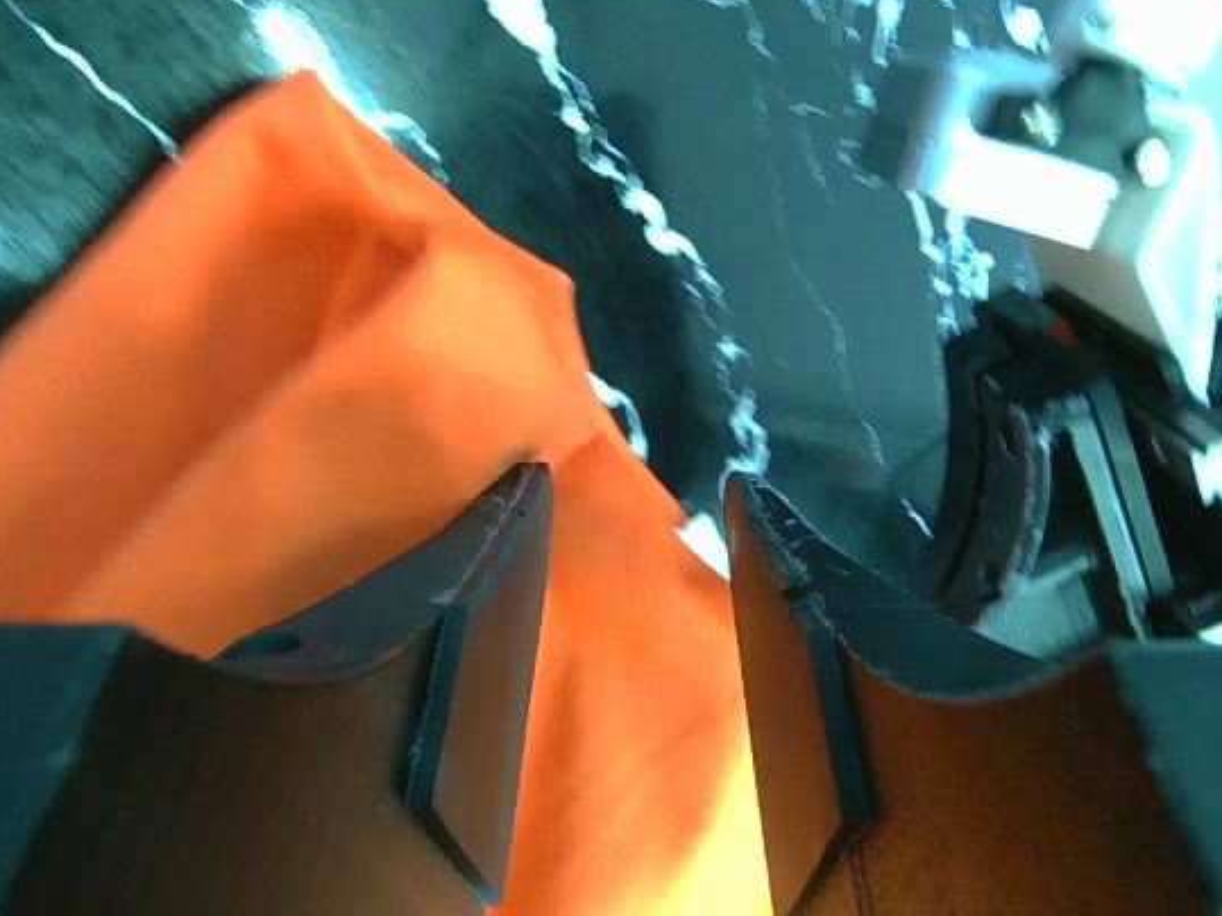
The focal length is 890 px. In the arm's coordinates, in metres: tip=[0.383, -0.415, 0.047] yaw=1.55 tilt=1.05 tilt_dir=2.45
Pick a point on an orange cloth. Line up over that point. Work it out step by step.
Orange cloth: at (277, 377)
Where the gripper would land: (509, 464)
Error right in the image ~ -0.047 m
Error up in the image ~ 0.021 m
Image right, in the arm's axes = (cos(yaw), sin(yaw)) = (cos(1.55), sin(1.55)) = (0.021, 1.000)
Image up, in the arm's axes = (-sin(yaw), cos(yaw)) = (-1.000, 0.021)
Move = error right * image right + error up * image up = -0.047 * (0.021, 1.000) + 0.021 * (-1.000, 0.021) = (-0.022, -0.047) m
Goal = tip + move = (0.383, -0.415) + (-0.022, -0.047) = (0.361, -0.462) m
Length of the move = sqrt((-0.022)**2 + (-0.047)**2) = 0.052 m
Lined up before the move (within 0.02 m)? 0.052 >= 0.02, so no
